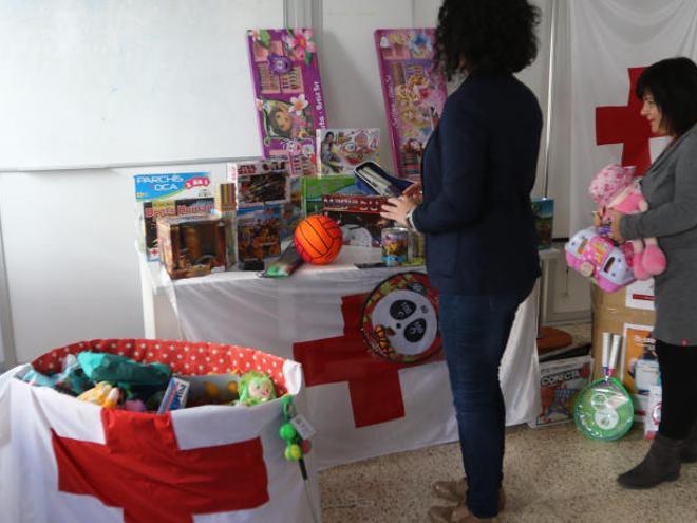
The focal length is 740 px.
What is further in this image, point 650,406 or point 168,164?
point 168,164

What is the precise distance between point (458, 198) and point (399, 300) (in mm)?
751

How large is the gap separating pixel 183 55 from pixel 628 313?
190 centimetres

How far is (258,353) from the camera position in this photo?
1.78m

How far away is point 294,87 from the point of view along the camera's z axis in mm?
2920

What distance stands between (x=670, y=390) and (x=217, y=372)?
49.8 inches

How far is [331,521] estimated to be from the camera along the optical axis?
2.06 m

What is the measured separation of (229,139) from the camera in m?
2.97

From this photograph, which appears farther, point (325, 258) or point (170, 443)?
point (325, 258)

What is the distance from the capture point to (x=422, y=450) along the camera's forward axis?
95.3 inches

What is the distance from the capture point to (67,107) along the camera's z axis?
9.21 feet

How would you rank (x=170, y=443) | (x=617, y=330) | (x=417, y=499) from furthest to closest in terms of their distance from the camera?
(x=617, y=330), (x=417, y=499), (x=170, y=443)

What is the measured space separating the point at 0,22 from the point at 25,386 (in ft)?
5.40

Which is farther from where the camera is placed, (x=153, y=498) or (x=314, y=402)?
(x=314, y=402)

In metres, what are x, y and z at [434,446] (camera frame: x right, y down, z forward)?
(0.28, 0.61, 2.44)

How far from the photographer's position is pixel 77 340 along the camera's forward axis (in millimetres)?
3034

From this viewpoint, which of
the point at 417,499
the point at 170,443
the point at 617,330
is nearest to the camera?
the point at 170,443

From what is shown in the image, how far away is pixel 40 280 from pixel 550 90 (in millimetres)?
2271

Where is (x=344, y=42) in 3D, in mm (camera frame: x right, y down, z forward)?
(-14, -886, 3020)

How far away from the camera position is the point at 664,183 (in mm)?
1986

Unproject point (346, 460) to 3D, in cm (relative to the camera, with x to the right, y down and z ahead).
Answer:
(0, 63, 235)

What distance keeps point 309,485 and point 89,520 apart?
48cm

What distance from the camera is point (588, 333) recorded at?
3472 mm
